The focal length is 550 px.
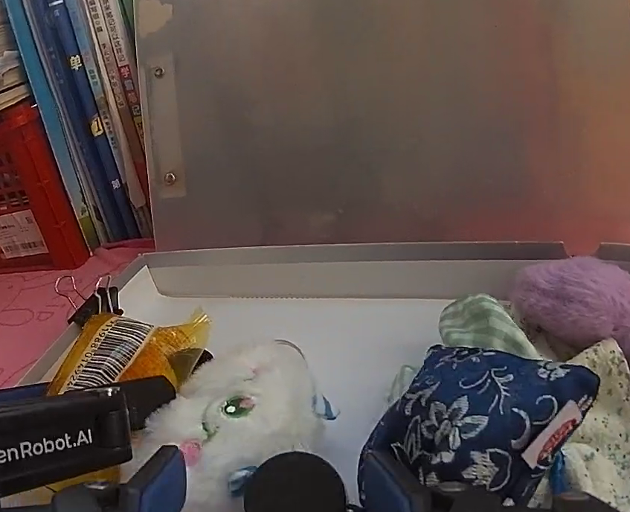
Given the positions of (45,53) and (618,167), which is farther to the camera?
(45,53)

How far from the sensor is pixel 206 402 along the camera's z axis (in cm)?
19.9

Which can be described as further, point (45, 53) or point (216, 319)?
point (45, 53)

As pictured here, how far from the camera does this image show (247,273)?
12.75 inches

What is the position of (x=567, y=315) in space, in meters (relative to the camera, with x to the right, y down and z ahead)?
(0.099, 0.021, 0.199)

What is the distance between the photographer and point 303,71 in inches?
13.15

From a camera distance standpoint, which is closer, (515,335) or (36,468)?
(36,468)

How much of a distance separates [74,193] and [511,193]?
0.33 m

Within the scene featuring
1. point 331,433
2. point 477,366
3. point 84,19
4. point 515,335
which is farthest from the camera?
point 84,19

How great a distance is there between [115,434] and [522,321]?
0.525 feet

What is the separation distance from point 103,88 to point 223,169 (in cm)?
11.9

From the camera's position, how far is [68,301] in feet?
1.26

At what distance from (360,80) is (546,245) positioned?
0.481 ft

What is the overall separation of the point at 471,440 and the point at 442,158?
20.9 cm

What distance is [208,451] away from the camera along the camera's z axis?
0.18 metres

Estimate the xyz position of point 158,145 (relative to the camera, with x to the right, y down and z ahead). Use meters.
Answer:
(-0.106, -0.078, 0.366)

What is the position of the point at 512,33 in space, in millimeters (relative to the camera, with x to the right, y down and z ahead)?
(112, -129, 284)

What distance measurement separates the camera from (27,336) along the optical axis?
350 millimetres

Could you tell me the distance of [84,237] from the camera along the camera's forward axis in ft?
1.43

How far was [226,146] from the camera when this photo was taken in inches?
14.03

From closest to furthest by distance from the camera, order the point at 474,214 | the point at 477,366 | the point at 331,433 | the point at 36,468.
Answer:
1. the point at 36,468
2. the point at 477,366
3. the point at 331,433
4. the point at 474,214

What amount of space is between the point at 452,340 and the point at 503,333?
2.3 centimetres

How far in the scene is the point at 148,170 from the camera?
372mm
